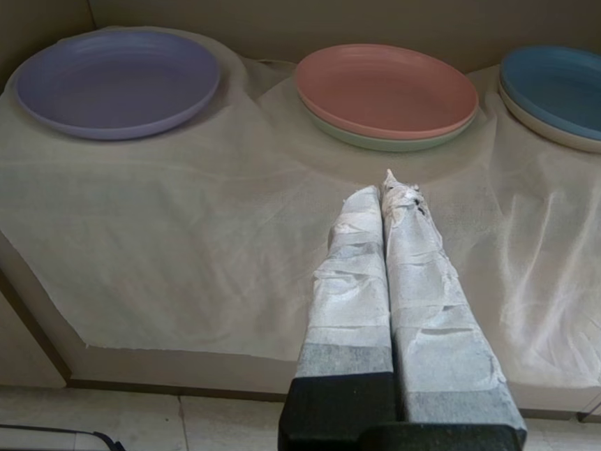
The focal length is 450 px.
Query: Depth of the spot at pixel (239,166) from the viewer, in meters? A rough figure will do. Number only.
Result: 0.43
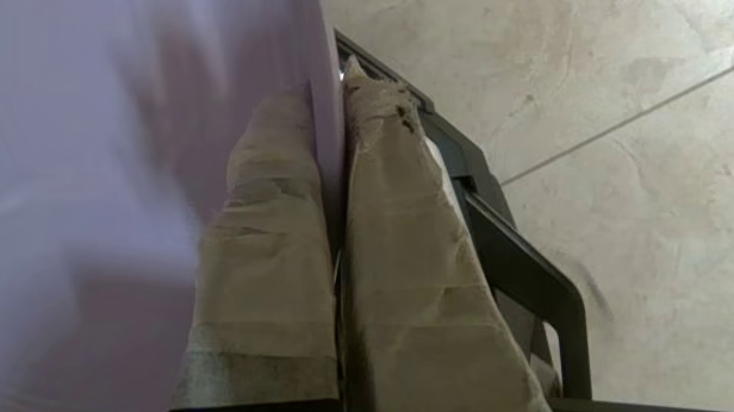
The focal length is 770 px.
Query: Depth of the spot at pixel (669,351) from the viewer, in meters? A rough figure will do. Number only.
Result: 0.71
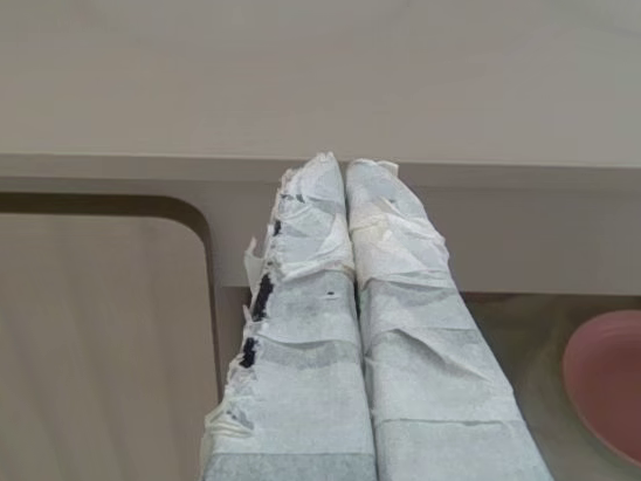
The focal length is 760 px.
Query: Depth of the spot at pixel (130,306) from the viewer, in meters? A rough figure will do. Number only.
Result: 0.42
